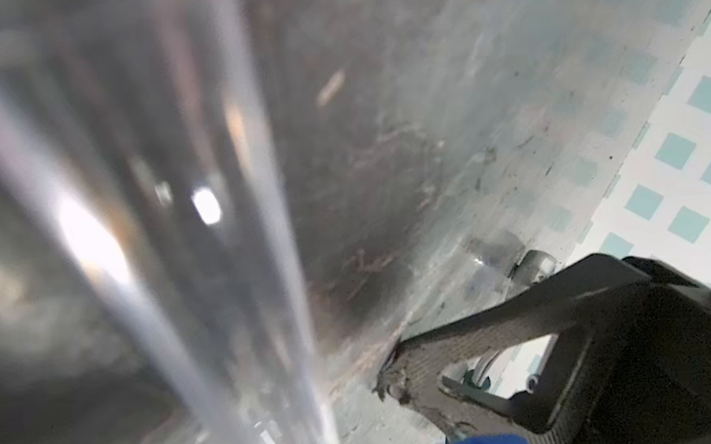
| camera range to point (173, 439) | 6 cm. |
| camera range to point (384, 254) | 9 cm. |
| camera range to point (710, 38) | 58 cm. |
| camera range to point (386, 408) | 16 cm. |
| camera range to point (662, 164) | 61 cm. |
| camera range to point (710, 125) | 59 cm. |
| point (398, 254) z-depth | 10 cm. |
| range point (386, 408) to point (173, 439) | 11 cm. |
